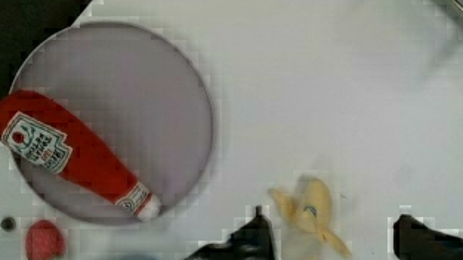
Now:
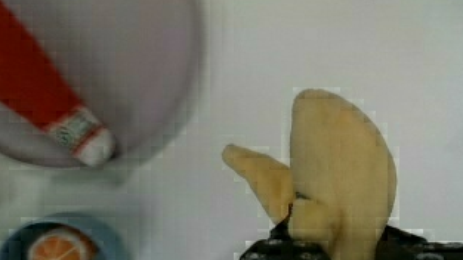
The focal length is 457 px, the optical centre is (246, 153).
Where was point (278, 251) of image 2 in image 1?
on the gripper
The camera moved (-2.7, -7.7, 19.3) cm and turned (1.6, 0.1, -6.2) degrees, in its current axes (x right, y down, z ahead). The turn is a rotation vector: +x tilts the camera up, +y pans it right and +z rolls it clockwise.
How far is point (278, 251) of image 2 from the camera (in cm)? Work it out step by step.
Same point in image 1: it moves with the camera, so can't triangulate
Depth by eye ≈ 13.3 cm
